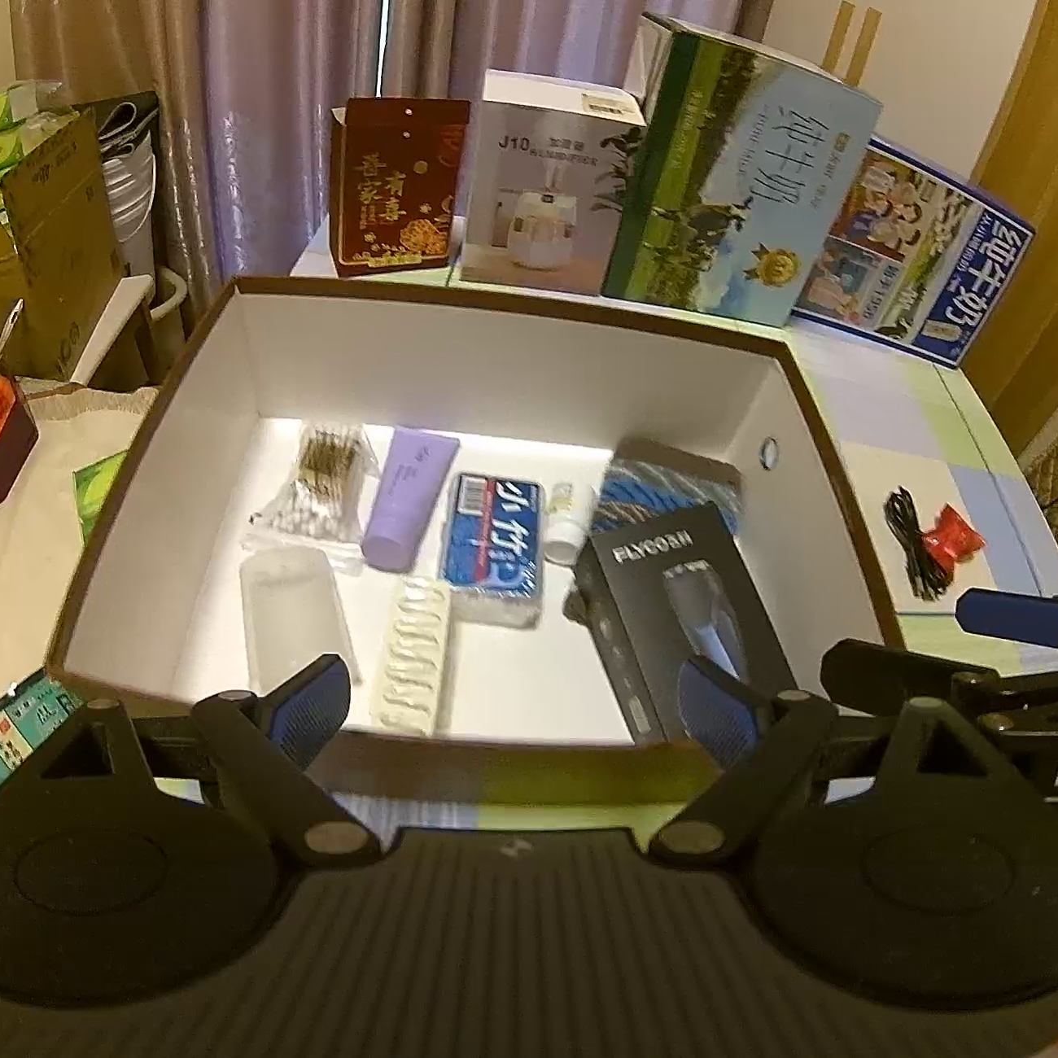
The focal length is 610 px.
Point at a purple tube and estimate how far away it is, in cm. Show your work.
Pixel: (409, 509)
Opposite edges: (377, 491), (433, 510)
Size in pixels = √((433 - 377)² + (510 - 491)²) = 59 px
Actual size ≈ 3.5 cm
Depth = focal length · actual size / size in pixels = 610 · 3.5 / 59 = 36.2 cm
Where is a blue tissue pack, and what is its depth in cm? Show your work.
Pixel: (495, 542)
Opposite edges: (486, 622), (501, 476)
Size in pixels = √((501 - 486)² + (622 - 476)²) = 147 px
Actual size ≈ 8.6 cm
Depth = focal length · actual size / size in pixels = 610 · 8.6 / 147 = 35.7 cm
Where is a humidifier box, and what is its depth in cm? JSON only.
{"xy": [548, 188], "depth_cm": 45.6}
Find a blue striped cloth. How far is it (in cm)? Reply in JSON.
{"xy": [674, 481], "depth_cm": 38.2}
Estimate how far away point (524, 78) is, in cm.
42.4
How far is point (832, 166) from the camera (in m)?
0.422
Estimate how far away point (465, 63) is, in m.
1.035
